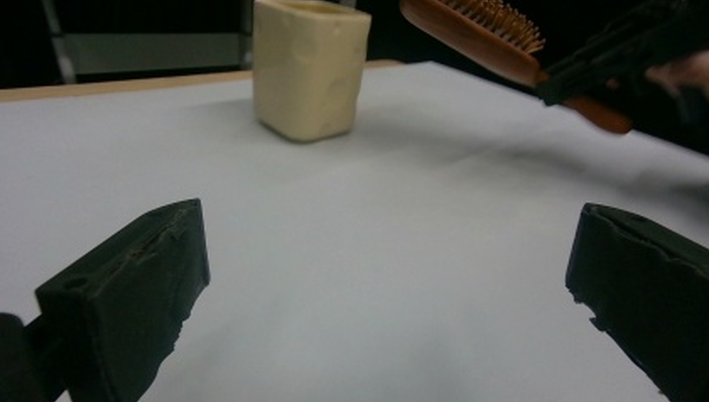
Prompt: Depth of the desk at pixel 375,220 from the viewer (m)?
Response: Approx. 0.26 meters.

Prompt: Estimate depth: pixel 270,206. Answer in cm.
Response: Approx. 26 centimeters.

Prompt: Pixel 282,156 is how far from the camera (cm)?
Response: Approx. 32 centimeters.

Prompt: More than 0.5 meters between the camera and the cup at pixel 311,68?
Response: No.

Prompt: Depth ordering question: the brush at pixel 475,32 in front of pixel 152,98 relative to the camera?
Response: Yes.

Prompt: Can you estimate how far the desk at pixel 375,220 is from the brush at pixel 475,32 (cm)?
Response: Approx. 19 centimeters.

